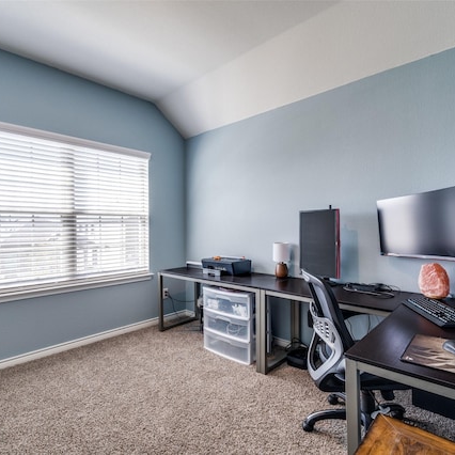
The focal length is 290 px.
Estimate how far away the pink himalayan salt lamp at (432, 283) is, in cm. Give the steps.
Edge pixels: (434, 262), (434, 299)
Actual size: about 23.2 cm
Size in pixels = 299 - 262 = 37 px
Distance from the camera = focal length * actual size / size in pixels = 290 * 23.2 / 37 = 181.8 cm
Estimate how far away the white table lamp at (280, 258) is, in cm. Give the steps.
Edge pixels: (281, 242), (281, 278)
Actual size: about 33.5 cm
Size in pixels = 278 - 242 = 36 px
Distance from the camera = focal length * actual size / size in pixels = 290 * 33.5 / 36 = 269.9 cm
